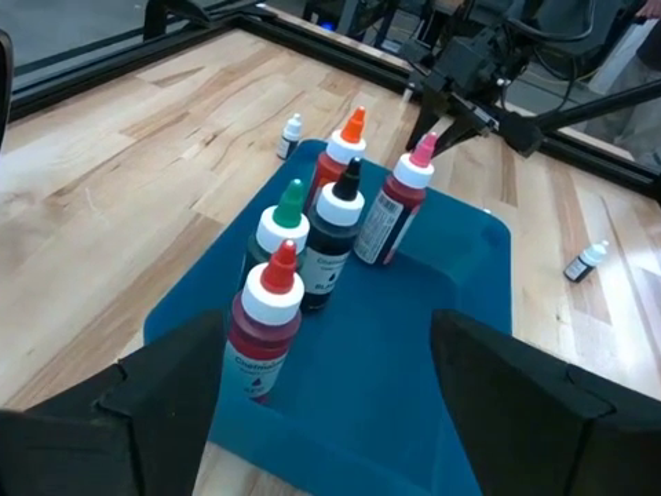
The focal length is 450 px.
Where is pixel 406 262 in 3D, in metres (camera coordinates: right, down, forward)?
(0.068, 0.013, 0.411)

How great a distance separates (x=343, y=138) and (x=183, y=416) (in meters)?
0.280

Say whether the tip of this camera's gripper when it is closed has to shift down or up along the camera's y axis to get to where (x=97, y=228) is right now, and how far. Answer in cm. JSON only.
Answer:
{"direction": "up", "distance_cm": 3.5}

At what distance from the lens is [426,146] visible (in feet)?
1.096

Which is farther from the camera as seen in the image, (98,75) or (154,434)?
(98,75)

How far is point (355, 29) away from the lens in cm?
217.2

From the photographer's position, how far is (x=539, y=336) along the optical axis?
39.4cm

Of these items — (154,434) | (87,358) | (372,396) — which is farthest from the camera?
(372,396)

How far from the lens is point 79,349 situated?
0.251m

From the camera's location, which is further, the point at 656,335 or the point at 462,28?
the point at 462,28

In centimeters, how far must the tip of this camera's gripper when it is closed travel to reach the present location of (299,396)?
18.3

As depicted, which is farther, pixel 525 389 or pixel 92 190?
pixel 92 190

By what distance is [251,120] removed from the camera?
1.710 feet

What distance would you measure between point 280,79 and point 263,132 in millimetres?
171

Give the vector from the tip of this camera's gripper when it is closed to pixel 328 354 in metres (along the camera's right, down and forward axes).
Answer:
(-0.002, 0.053, 0.197)

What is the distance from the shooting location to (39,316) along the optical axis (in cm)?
25.7

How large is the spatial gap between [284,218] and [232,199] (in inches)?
7.22

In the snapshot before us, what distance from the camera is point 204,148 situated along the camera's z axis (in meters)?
0.446

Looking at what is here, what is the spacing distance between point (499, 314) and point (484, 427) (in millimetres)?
238

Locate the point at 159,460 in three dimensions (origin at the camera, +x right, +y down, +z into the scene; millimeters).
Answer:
(-26, 33, 66)

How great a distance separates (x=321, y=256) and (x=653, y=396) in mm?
310

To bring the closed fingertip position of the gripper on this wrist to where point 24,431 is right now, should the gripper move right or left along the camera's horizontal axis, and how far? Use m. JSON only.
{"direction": "left", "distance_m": 0.027}

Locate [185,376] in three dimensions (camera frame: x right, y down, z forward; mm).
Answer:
(-26, 23, 76)

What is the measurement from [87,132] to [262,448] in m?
0.343

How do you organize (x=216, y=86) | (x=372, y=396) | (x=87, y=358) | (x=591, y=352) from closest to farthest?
1. (x=87, y=358)
2. (x=372, y=396)
3. (x=591, y=352)
4. (x=216, y=86)

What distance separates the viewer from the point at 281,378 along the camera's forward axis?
0.281 metres

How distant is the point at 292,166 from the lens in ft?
1.194
